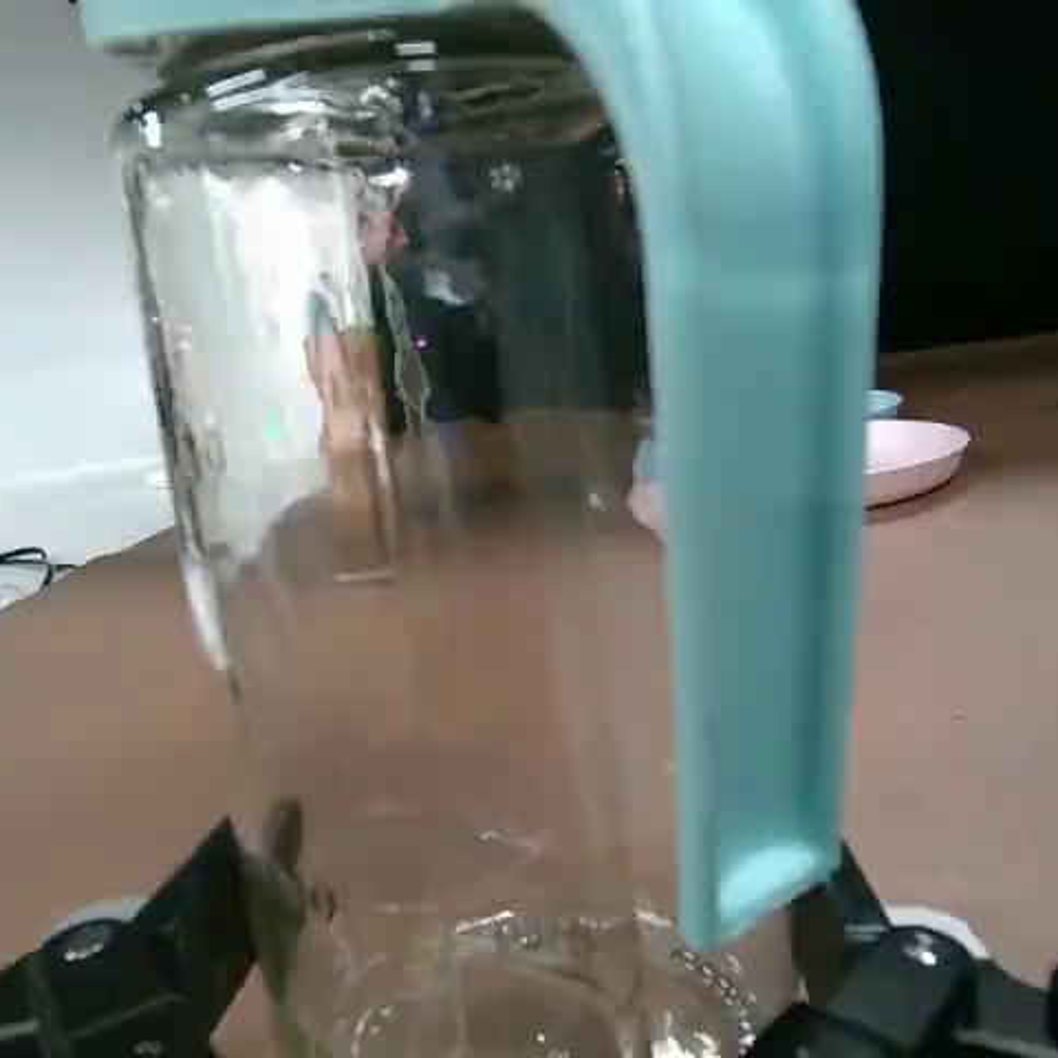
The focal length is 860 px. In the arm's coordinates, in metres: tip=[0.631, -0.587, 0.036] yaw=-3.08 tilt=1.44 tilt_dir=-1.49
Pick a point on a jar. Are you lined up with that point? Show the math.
Jar: pixel (424, 620)
Where the gripper would land if lowered straight down: (569, 979)
Error right in the image ~ -0.003 m
Error up in the image ~ -0.036 m (measured in the arm's xy plane; from this camera angle, the point appears above the landing spot)
Image right, in the arm's axes = (cos(yaw), sin(yaw)) = (cos(-3.08), sin(-3.08)) = (-0.998, -0.062)
Image up, in the arm's axes = (-sin(yaw), cos(yaw)) = (0.062, -0.998)
Move = error right * image right + error up * image up = -0.003 * (-0.998, -0.062) + (-0.036) * (0.062, -0.998) = (0.001, 0.036) m
Target = tip + move = (0.631, -0.587) + (0.001, 0.036) = (0.632, -0.551) m
Length of the move = sqrt(0.001**2 + 0.036**2) = 0.036 m
Lined up (within 0.02 m)? 0.036 >= 0.02, so no
